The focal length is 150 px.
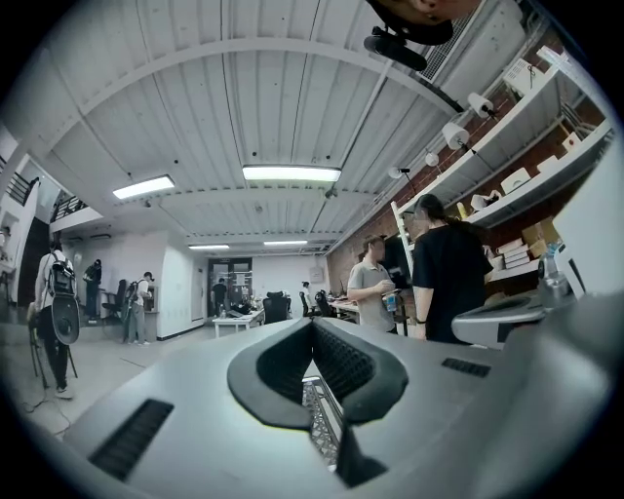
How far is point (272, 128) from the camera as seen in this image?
144.4 cm

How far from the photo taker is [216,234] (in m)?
4.02

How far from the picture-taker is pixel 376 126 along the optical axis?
1471 millimetres

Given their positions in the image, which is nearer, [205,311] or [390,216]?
[390,216]

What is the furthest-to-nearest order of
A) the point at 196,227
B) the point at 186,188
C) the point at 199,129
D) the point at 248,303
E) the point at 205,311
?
1. the point at 205,311
2. the point at 196,227
3. the point at 248,303
4. the point at 186,188
5. the point at 199,129

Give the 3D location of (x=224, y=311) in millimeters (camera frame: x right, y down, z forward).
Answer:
(-1424, 1083, 2150)

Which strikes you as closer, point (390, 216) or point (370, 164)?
point (370, 164)

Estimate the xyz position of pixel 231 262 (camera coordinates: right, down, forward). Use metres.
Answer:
(-2.938, 0.589, 5.132)

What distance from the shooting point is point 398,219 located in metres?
1.51

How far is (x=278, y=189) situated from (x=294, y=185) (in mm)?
306

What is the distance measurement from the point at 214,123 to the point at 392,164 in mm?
2657

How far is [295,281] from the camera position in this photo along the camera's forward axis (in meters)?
5.23

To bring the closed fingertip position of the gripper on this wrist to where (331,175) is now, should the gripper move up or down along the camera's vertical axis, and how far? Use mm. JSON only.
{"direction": "up", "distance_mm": 991}

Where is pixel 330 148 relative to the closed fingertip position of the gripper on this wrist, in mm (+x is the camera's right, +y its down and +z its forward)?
(277, -1433, 1706)

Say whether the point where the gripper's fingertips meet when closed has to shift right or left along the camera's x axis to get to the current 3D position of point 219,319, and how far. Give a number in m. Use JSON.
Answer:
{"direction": "left", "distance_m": 1.494}

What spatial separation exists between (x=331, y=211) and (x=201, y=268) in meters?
5.26

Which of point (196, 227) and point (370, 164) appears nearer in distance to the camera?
point (370, 164)

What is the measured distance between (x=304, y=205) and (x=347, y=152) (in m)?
1.64

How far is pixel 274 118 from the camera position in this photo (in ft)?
4.35

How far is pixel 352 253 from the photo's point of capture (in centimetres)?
398.6

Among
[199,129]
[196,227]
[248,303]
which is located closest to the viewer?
[199,129]

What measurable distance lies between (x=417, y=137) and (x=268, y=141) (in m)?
2.13

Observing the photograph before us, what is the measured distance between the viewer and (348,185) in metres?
2.64

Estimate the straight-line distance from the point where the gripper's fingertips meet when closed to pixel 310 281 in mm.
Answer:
5346

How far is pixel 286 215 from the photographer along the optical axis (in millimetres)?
3538

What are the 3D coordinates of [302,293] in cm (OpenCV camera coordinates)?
(-23.0, 156.6, 475.9)

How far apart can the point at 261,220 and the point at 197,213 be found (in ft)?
5.15
